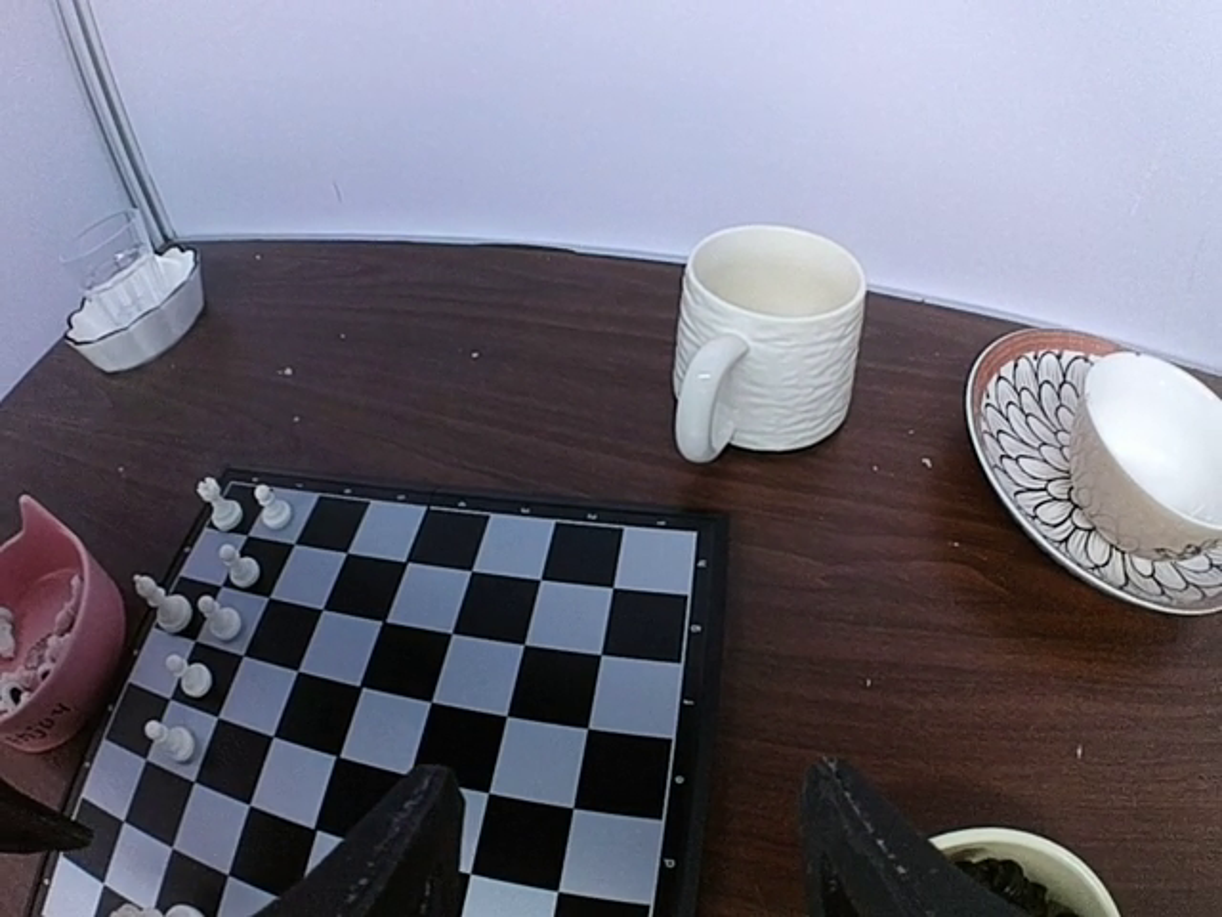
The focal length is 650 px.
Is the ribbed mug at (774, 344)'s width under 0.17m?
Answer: Yep
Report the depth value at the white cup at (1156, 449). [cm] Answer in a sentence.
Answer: The depth of the white cup at (1156, 449) is 26.9cm.
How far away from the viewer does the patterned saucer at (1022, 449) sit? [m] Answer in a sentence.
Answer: The estimated depth of the patterned saucer at (1022, 449) from the camera is 0.315m.
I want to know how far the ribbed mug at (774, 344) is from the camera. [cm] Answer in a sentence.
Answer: The ribbed mug at (774, 344) lies at roughly 28.7cm from the camera.
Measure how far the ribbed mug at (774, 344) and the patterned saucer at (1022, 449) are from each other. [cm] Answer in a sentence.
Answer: The patterned saucer at (1022, 449) lies at a distance from the ribbed mug at (774, 344) of about 16.4cm.
